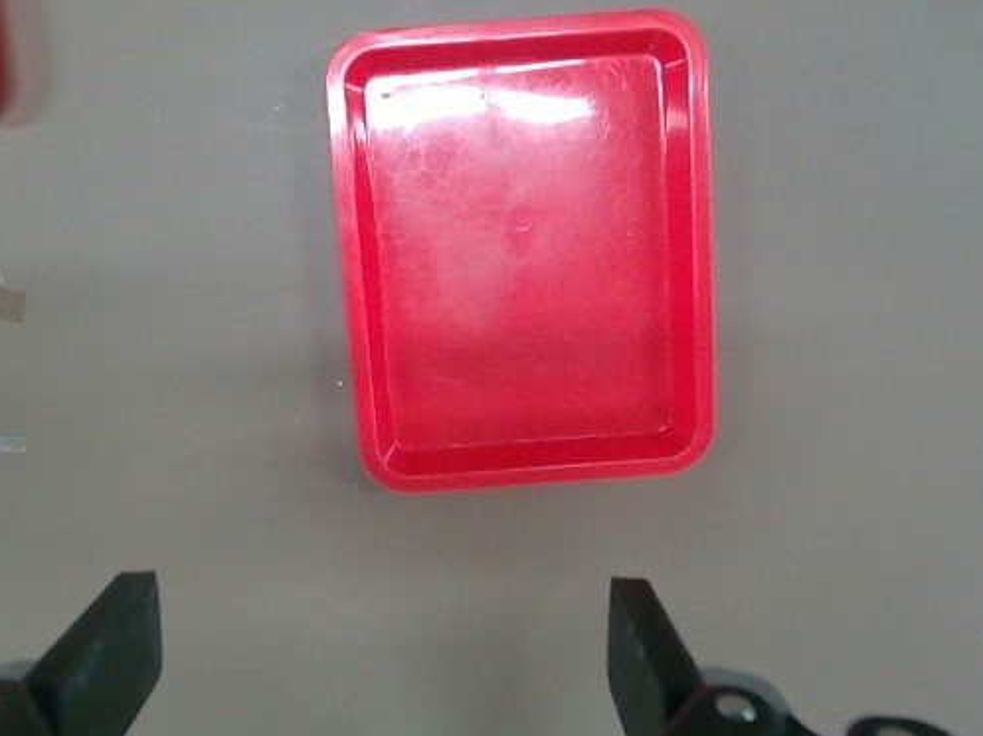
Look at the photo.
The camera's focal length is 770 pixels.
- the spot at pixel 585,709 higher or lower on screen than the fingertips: lower
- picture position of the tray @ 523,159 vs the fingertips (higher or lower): higher
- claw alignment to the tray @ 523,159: right 7.4cm; up 12.7cm
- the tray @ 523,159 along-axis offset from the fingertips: 41.6cm
